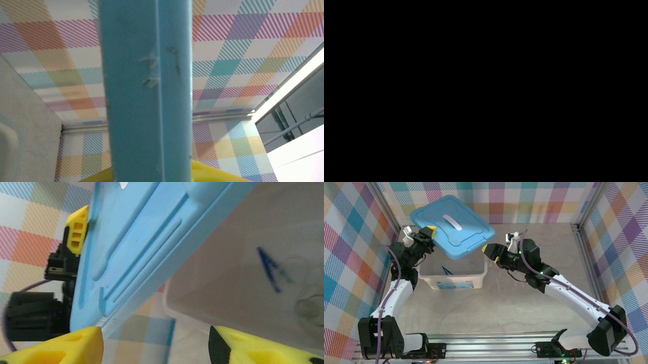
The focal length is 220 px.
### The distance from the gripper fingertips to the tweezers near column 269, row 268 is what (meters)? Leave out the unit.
0.405

